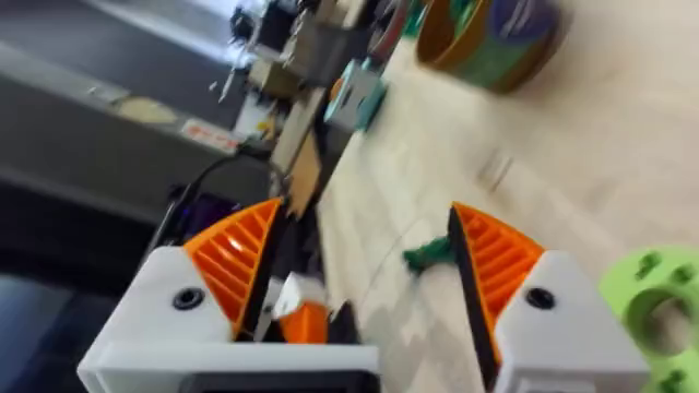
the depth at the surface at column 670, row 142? Maybe 0.27 meters.
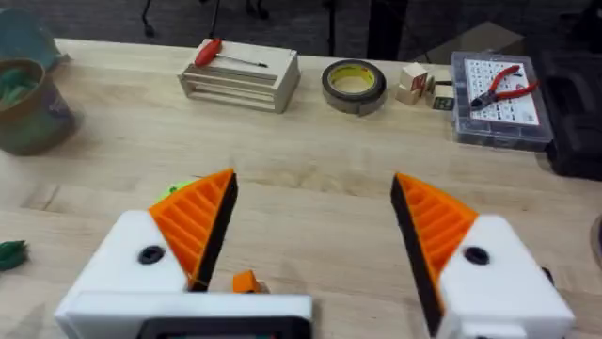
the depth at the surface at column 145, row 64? Maybe 0.70 meters.
